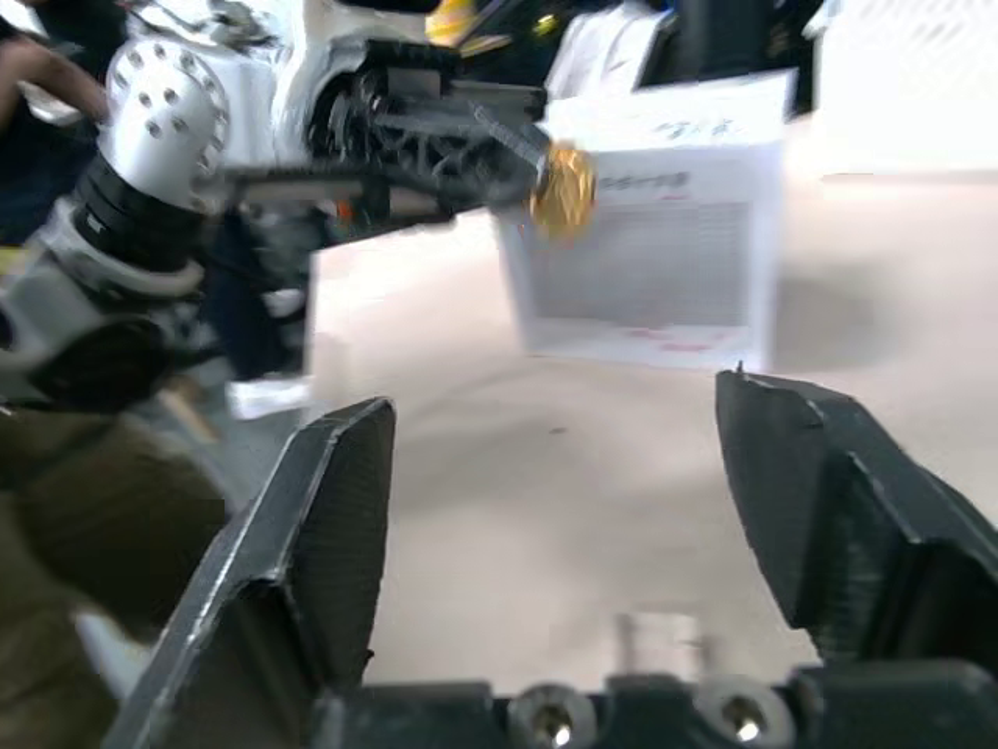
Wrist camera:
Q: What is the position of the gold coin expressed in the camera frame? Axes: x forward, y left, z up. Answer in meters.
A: (0.144, -0.017, 0.040)
